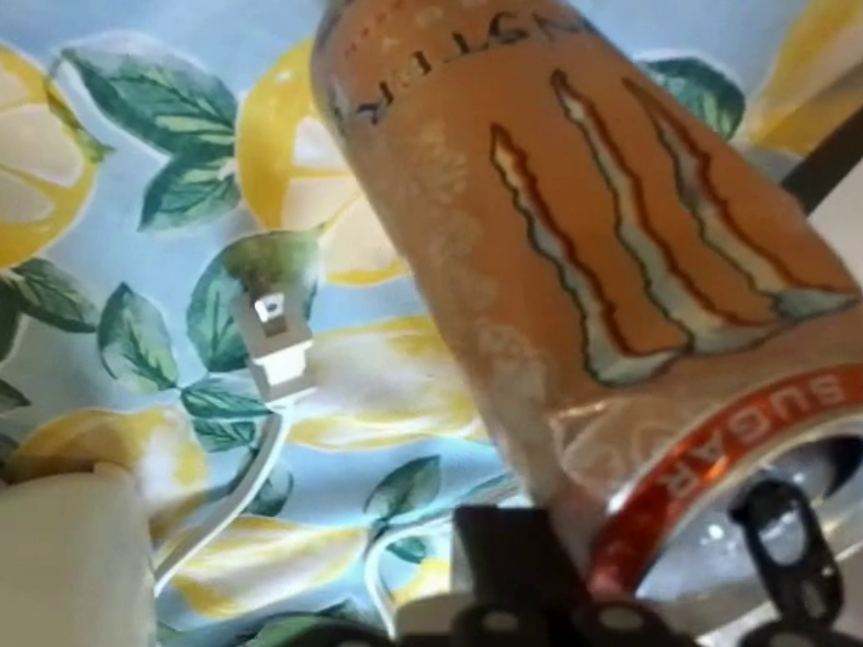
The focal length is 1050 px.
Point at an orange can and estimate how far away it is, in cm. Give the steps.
Pixel: (664, 335)
Edges: (451, 351), (749, 166)
Apparent size = √((749 − 451)² + (351 − 166)²) = 351 px
Actual size ≈ 5.5 cm
Depth = focal length × actual size / apparent size = 1050 × 5.5 / 351 = 16.5 cm
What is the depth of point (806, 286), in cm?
15.2
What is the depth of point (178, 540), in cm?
39.7
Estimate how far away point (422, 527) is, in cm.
39.9
